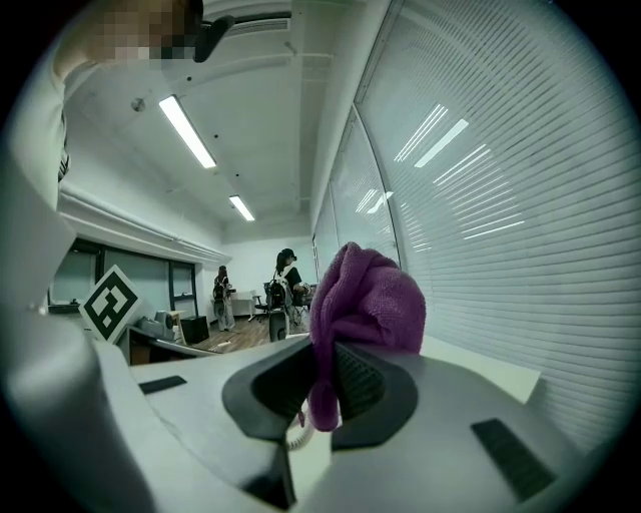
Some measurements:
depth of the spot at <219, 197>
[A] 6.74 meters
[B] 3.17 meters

[B] 3.17 meters

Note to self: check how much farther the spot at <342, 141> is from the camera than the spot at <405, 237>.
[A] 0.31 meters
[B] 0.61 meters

[B] 0.61 meters

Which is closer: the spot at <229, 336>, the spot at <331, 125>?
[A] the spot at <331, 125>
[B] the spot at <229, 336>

[A] the spot at <331, 125>

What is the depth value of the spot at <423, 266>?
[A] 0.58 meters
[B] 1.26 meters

[A] 0.58 meters

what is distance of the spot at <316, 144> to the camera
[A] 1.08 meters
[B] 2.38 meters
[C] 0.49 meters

[B] 2.38 meters

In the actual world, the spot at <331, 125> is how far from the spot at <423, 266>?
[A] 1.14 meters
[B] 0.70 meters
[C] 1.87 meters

[C] 1.87 meters

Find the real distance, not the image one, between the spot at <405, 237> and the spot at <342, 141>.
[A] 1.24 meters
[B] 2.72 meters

[A] 1.24 meters

